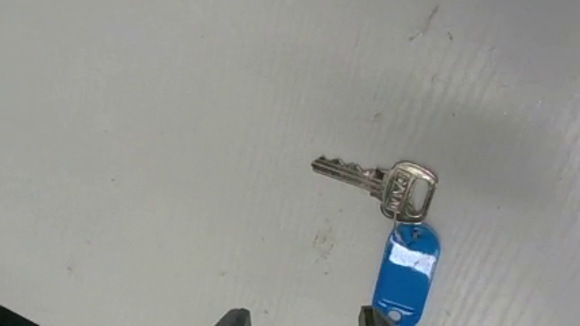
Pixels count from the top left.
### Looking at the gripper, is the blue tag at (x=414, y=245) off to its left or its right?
Easy: right.

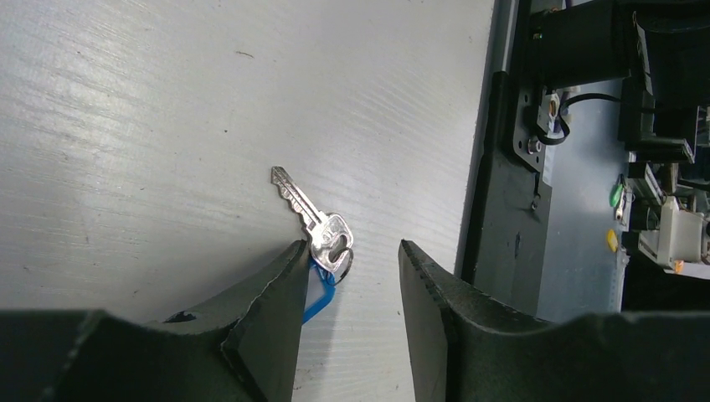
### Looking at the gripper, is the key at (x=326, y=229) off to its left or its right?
Easy: left.

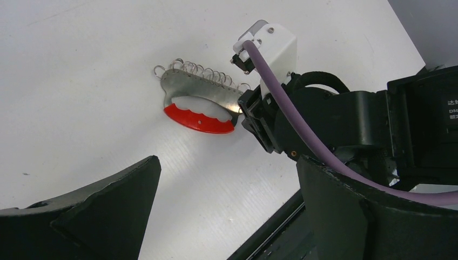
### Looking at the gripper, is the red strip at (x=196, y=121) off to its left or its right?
Easy: left.

